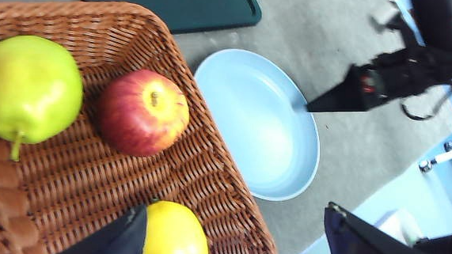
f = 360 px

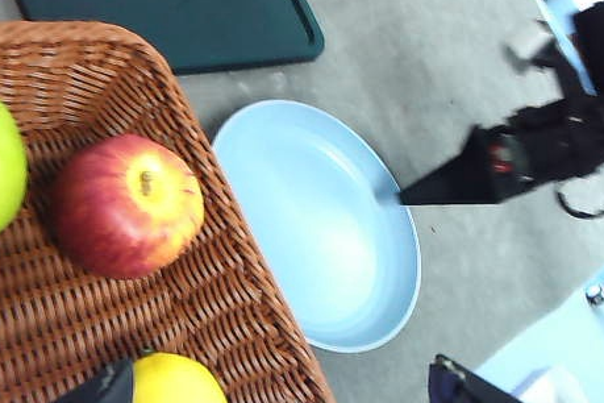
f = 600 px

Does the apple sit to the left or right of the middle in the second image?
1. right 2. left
2
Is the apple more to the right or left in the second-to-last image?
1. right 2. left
2
